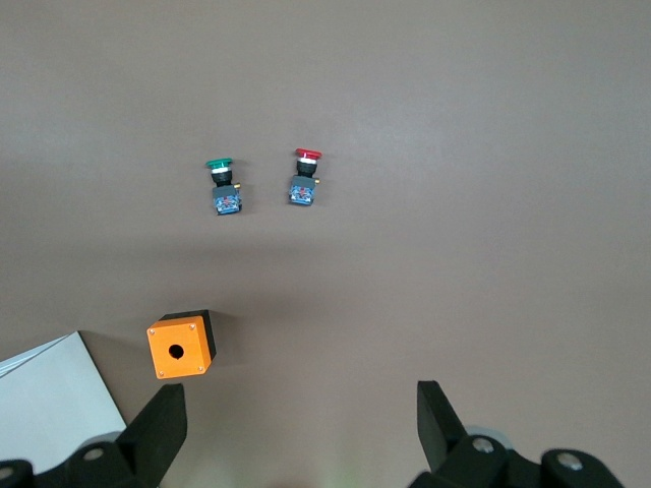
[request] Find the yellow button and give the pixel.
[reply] I can't spot any yellow button.
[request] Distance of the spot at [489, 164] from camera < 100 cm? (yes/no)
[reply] yes
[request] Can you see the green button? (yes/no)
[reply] yes
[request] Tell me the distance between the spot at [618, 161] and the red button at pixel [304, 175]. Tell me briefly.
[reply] Just about 47.4 cm.
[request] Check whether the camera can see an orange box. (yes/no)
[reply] yes
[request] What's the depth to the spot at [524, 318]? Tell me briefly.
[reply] 62.9 cm, roughly.
